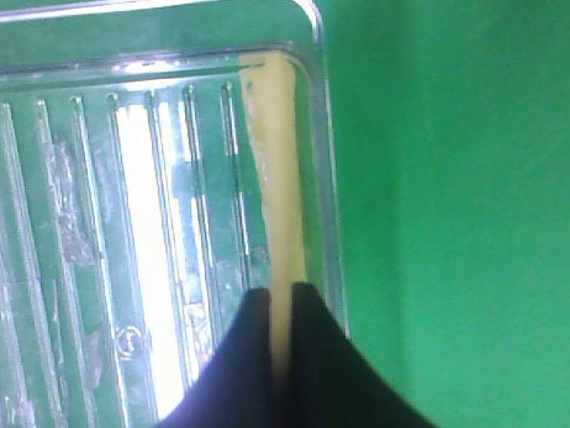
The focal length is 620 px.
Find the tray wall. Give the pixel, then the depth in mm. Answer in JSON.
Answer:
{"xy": [321, 144], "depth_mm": 173}

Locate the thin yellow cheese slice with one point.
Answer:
(280, 181)

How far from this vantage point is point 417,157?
0.17m

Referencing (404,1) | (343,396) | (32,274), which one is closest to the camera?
(343,396)

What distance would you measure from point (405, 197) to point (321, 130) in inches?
1.22

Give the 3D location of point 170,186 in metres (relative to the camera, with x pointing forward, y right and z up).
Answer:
(0.180, -0.034, 0.008)

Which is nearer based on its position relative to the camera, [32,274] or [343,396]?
[343,396]

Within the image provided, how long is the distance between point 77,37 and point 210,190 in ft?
0.19

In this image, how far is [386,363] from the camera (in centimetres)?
19.1

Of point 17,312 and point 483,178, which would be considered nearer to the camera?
point 483,178

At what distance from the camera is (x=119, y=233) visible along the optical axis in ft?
0.61

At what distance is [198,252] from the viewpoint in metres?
0.18

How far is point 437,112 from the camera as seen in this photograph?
0.556ft

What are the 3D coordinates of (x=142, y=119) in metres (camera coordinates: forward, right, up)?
(0.175, -0.041, 0.027)

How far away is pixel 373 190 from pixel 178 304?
0.07 metres

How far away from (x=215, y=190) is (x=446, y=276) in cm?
7.1

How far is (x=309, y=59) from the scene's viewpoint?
0.17 metres

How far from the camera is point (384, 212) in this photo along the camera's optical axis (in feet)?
0.58

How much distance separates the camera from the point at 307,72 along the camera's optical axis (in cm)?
16.8
